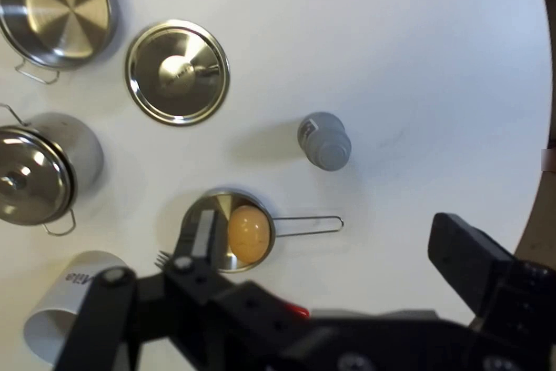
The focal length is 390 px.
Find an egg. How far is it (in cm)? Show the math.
Pixel: (248, 229)
Endpoints: (248, 206), (248, 262)
Span in pixels = 262 - 206 = 56 px
Real span ≈ 5.8 cm
Distance from the camera = focal length · real span / span in pixels = 390 · 5.8 / 56 = 40.4 cm
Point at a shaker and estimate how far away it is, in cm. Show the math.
Pixel: (323, 138)
Endpoints: (303, 151), (345, 132)
Span in pixels = √((345 - 303)² + (151 - 132)²) = 46 px
Real span ≈ 3.8 cm
Distance from the camera = focal length · real span / span in pixels = 390 · 3.8 / 46 = 32.2 cm
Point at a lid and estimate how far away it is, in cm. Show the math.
Pixel: (176, 59)
Endpoints: (177, 20), (177, 124)
Span in pixels = 124 - 20 = 104 px
Real span ≈ 9.6 cm
Distance from the camera = focal length · real span / span in pixels = 390 · 9.6 / 104 = 36.0 cm
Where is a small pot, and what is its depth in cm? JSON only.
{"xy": [33, 159], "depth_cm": 32.4}
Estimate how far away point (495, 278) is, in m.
0.122
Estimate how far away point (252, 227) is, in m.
0.388
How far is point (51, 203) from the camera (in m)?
0.340
